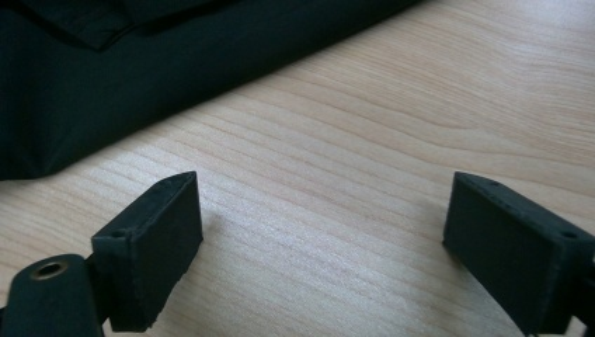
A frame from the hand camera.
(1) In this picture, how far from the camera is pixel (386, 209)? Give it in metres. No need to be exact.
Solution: Approximately 0.11 metres
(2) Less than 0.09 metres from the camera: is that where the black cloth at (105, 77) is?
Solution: No
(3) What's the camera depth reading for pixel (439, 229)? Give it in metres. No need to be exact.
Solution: Approximately 0.11 metres
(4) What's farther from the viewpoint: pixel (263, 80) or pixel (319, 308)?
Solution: Pixel (263, 80)
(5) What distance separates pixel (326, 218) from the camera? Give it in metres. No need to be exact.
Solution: Approximately 0.11 metres
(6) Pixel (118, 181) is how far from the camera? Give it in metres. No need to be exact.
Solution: Approximately 0.12 metres
